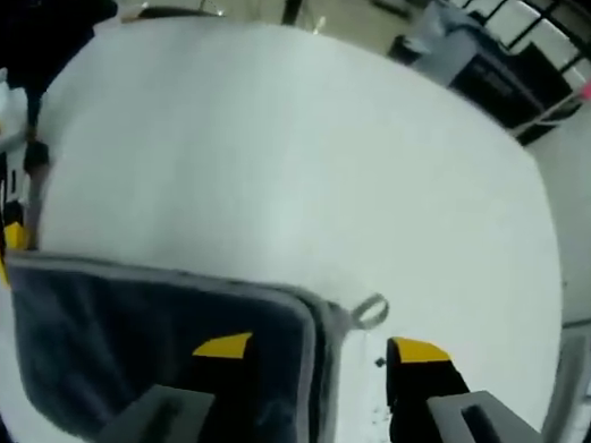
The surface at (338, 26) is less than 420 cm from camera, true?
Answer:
Yes.
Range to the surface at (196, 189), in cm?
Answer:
Approx. 20.0 cm.
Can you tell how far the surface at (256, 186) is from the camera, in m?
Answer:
Approx. 0.213 m.
